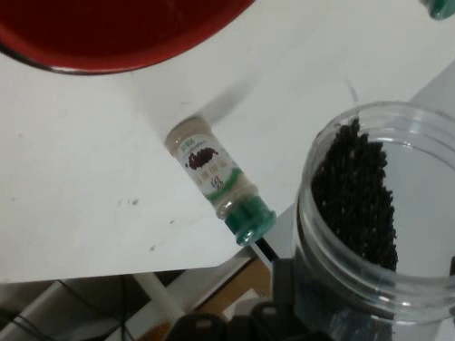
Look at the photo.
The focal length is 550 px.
Operator: If you listed the objects in the order a Hebrew reader scans a line, which comes last, the bottle at (237, 201) or the jar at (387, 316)?
Robot: The bottle
Operator: If this image were displayed mirrored, would the jar show up on the right or left half?
Robot: Left
Operator: With y measured upward from the image's bottom edge, which of the jar or the bottle at (237, 201) comes first when sorting by y ascending?
Robot: The jar
Operator: Does `assert z(the jar) >= z(the bottle at (237, 201))` pass, with z the distance along the camera's optical axis?
Robot: No
Operator: Turning the image 90 degrees counterclockwise, in which half would the red bowl at (93, 36) land, top or bottom?
Robot: Bottom
Operator: Scanning the photo bottom row first and moving up, which gets encountered earlier, the jar or the bottle at (237, 201)?
Robot: The jar
